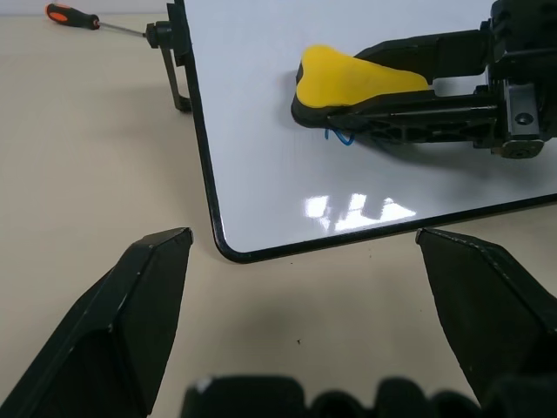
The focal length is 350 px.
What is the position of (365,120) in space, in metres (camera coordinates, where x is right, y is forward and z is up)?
(0.043, 0.166, 0.045)

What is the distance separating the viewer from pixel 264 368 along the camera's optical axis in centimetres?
13.3

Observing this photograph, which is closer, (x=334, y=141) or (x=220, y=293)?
(x=220, y=293)

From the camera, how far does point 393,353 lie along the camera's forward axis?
5.12 inches

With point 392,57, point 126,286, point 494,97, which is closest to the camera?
point 126,286

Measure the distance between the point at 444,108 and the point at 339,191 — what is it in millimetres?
62

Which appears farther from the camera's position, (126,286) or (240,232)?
(240,232)

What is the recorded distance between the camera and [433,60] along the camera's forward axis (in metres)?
0.18

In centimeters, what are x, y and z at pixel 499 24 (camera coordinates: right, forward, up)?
(9.5, 14.4, 8.1)

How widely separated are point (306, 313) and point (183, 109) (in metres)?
0.20

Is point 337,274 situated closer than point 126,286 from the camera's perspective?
No

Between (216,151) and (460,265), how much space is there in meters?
0.13

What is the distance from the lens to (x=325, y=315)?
0.494ft

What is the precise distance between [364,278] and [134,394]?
0.397ft

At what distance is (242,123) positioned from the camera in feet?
0.60

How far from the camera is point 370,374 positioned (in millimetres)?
127

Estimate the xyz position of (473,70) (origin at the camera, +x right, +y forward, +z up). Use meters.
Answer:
(0.103, 0.178, 0.075)

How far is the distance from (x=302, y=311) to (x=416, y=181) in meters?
0.10

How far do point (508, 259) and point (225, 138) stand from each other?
141 mm

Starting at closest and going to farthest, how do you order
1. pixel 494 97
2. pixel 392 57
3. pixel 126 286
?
pixel 126 286 < pixel 494 97 < pixel 392 57

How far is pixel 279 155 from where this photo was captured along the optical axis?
0.18m

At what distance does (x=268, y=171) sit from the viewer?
0.590ft

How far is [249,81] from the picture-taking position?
7.44 inches
